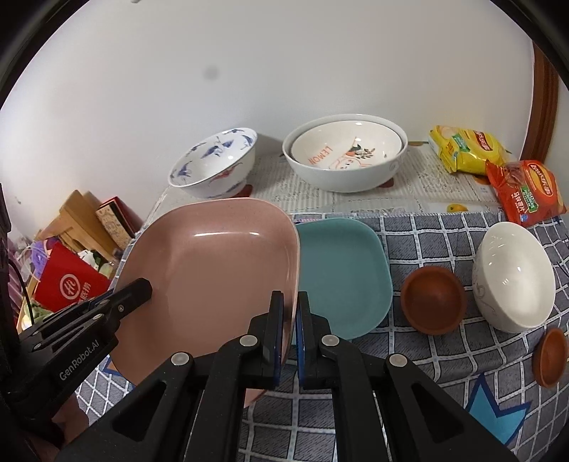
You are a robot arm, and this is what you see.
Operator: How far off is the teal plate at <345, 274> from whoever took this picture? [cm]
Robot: The teal plate at <345, 274> sits about 23.7 centimetres away.
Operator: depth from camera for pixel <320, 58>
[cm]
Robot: It's roughly 27.8 centimetres from the lens.
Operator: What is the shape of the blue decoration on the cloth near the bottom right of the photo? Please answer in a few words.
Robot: A pointed star
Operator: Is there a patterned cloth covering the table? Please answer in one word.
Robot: Yes
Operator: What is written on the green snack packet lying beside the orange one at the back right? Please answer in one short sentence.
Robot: The packet beside the orange one is yellow, not green.
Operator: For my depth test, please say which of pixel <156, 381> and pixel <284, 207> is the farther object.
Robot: Pixel <284, 207> is further.
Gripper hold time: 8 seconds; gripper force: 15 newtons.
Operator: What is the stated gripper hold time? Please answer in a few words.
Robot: 8 seconds
